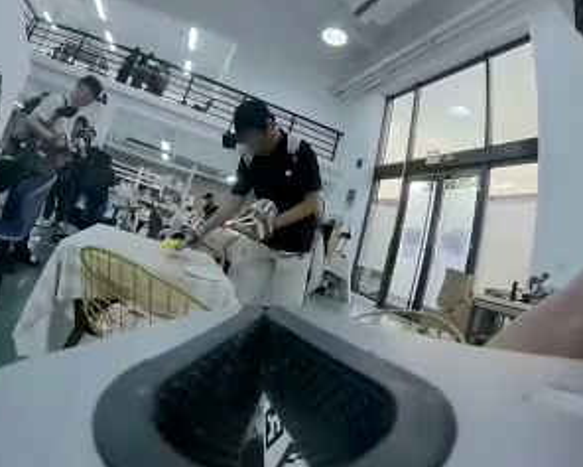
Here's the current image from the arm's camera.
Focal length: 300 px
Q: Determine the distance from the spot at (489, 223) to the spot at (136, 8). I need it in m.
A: 7.91 metres
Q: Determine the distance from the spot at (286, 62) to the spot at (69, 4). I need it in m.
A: 5.53 metres
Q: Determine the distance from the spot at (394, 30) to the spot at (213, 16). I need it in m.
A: 3.92 metres
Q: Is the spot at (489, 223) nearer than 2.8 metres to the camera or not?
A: no
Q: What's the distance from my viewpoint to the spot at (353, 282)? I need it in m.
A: 5.97 metres
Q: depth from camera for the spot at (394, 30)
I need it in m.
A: 4.79 metres
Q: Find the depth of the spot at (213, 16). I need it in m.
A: 5.24 metres
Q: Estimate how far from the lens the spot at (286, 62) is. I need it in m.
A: 6.12 metres
